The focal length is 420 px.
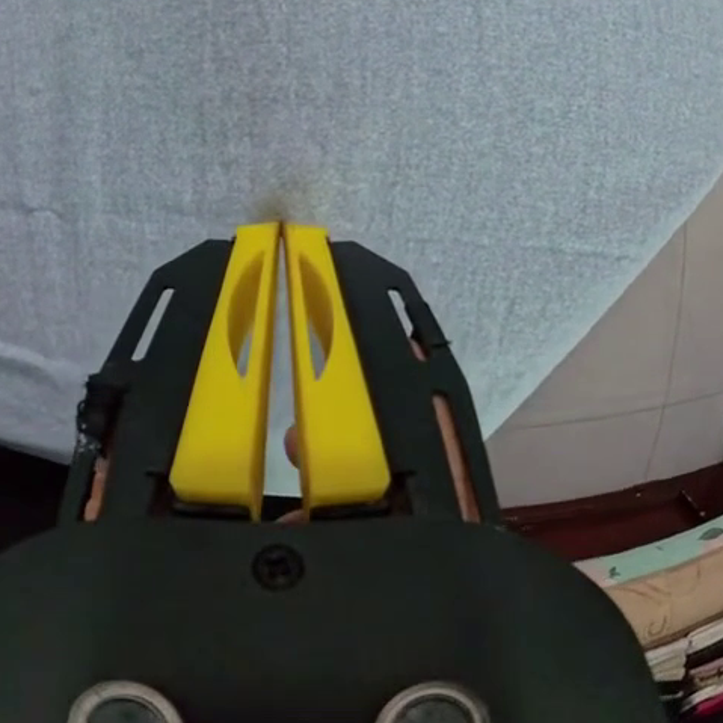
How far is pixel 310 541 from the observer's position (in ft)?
0.181

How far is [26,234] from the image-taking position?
16.1cm

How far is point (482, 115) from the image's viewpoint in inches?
5.62

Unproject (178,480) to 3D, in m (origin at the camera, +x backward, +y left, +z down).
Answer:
(-0.063, 0.028, 0.020)

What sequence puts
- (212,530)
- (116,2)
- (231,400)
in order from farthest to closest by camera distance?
(116,2), (231,400), (212,530)

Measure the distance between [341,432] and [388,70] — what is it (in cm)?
13.8

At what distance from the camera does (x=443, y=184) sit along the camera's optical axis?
0.505 ft

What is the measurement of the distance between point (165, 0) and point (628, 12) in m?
0.207

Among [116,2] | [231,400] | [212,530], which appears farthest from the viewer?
[116,2]

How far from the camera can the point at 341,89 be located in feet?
0.455

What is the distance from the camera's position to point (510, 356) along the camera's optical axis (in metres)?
0.185

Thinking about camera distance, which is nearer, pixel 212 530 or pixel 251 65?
pixel 212 530

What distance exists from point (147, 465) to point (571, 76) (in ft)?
0.631

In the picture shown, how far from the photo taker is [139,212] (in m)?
0.158

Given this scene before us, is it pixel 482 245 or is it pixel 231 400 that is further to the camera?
pixel 482 245

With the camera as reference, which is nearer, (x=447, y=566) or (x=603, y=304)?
(x=447, y=566)

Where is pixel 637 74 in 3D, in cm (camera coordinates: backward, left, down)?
(-13.4, -12.7, -11.1)

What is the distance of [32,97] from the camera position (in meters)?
0.132

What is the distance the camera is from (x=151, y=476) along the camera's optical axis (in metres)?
0.063

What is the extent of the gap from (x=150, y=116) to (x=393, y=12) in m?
0.112

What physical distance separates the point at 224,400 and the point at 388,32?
0.149m

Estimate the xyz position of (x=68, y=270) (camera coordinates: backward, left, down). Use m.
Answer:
(-0.169, 0.143, -0.038)
